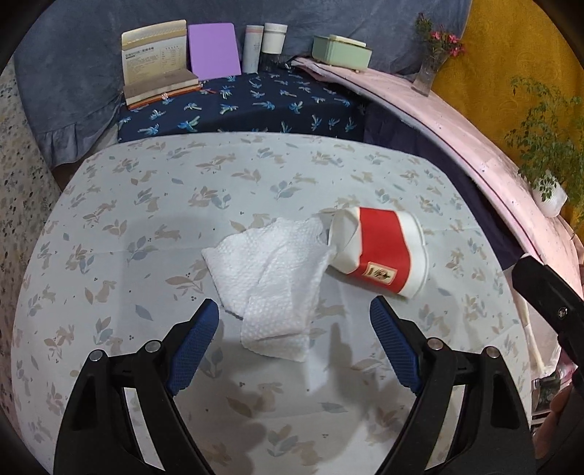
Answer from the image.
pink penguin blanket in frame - False
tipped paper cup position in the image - 380,258
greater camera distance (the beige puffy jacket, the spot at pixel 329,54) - Can't see any beige puffy jacket
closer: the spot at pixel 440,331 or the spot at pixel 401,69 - The spot at pixel 440,331
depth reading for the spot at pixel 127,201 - 20.6cm
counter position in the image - 146,219
